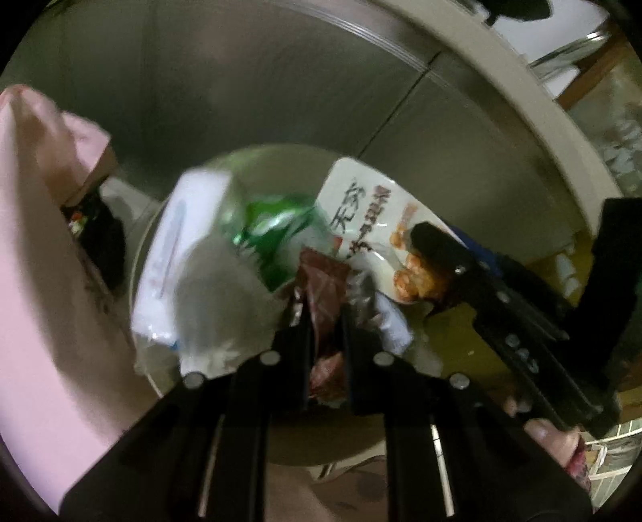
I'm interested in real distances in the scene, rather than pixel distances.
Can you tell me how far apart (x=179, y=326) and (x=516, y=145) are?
1.135 feet

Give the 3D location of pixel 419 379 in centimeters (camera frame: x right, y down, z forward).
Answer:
(3.1, 4.0, 6.9)

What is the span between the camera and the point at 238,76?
9.38 inches

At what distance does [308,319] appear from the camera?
0.11 meters

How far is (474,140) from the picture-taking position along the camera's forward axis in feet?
0.74

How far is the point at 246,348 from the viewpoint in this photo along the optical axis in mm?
101

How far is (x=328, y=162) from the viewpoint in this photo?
0.18 m

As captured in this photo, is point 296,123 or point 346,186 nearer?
point 346,186

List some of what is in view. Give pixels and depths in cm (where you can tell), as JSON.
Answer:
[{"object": "pink tabletop", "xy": [43, 281]}, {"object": "crumpled dark-red wrapper", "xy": [321, 281], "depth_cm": 12.4}]

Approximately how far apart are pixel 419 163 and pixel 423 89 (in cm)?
9.8

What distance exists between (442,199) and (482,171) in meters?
0.07

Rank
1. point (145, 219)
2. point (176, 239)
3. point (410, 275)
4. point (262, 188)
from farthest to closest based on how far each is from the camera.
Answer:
point (145, 219), point (262, 188), point (410, 275), point (176, 239)

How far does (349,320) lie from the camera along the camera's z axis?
0.11 m

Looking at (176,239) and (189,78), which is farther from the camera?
(189,78)

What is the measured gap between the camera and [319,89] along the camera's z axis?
23.7 centimetres

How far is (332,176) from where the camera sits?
0.553ft

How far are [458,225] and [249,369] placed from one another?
361mm

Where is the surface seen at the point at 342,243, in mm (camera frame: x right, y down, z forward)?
(12, -8, 164)
